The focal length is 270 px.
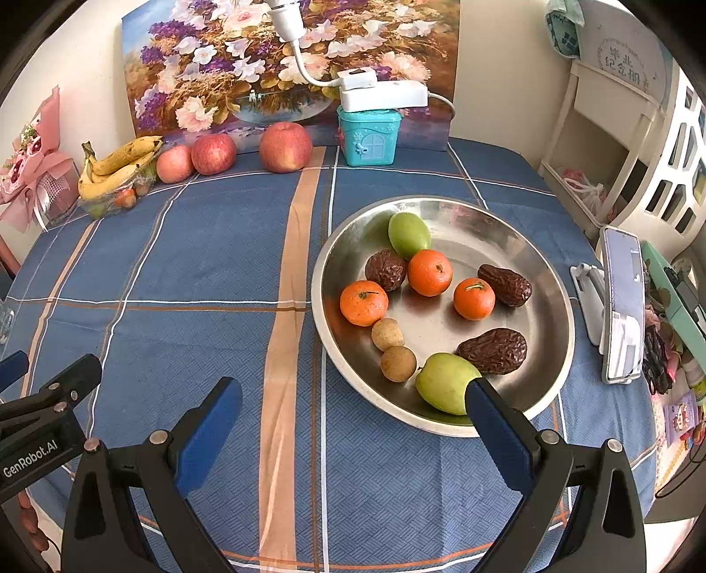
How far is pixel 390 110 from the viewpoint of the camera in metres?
0.289

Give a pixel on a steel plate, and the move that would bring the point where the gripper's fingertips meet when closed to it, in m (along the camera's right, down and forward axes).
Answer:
(547, 303), offset (0.180, -0.036, 0.074)

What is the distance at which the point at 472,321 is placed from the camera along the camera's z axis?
0.213 meters

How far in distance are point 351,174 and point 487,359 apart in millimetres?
274

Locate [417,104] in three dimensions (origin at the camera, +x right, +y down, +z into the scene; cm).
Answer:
(8.6, -25.9, 27.6)

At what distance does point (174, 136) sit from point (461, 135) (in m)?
0.539

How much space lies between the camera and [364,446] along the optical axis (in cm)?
16.2

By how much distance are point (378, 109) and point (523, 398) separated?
35.5cm

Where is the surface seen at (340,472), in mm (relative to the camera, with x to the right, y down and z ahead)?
(-7, 111, 151)

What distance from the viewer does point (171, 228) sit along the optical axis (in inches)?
10.96

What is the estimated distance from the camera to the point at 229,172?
346mm

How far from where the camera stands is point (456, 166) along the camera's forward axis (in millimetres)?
357

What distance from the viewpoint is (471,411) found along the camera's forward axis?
94mm

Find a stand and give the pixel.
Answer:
(590,303)

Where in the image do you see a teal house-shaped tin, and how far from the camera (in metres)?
(369, 135), 0.302 metres

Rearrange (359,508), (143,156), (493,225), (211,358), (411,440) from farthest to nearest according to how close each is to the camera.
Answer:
1. (143,156)
2. (493,225)
3. (211,358)
4. (411,440)
5. (359,508)

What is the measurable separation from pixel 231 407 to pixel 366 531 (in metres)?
0.125

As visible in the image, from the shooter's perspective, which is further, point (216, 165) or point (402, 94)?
point (216, 165)

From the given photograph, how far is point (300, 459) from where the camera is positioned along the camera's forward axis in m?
0.156

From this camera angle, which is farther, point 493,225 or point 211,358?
point 493,225
